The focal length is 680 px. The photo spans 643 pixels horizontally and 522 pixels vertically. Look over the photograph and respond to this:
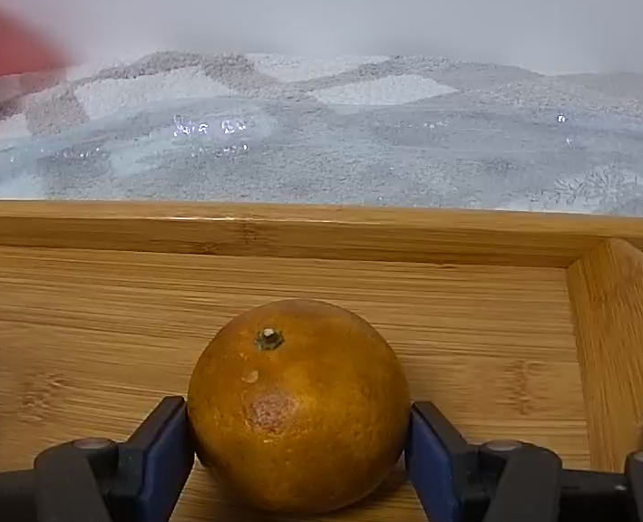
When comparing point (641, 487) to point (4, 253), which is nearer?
point (641, 487)

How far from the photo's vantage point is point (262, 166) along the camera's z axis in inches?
13.13

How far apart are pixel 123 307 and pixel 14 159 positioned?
0.163 meters

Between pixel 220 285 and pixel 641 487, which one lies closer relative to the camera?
pixel 641 487

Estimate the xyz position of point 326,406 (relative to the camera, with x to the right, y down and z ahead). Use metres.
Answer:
(0.001, 0.027, 0.125)

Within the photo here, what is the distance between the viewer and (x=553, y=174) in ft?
1.012

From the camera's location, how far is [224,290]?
0.238m

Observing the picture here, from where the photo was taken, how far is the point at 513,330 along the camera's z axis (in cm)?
21.1

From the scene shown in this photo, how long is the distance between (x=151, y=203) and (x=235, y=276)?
0.047m

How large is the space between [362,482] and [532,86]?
0.373 m

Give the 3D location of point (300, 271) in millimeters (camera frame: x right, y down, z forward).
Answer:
(-8, 4, 243)

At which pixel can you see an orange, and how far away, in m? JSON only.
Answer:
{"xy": [297, 406], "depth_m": 0.125}

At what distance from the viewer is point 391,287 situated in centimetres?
23.2

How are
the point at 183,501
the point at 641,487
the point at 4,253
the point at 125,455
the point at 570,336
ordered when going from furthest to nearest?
the point at 4,253 > the point at 570,336 > the point at 183,501 > the point at 125,455 > the point at 641,487

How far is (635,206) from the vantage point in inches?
11.22

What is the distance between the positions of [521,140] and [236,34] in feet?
0.922

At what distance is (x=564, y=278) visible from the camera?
227 millimetres

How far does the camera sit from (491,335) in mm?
210
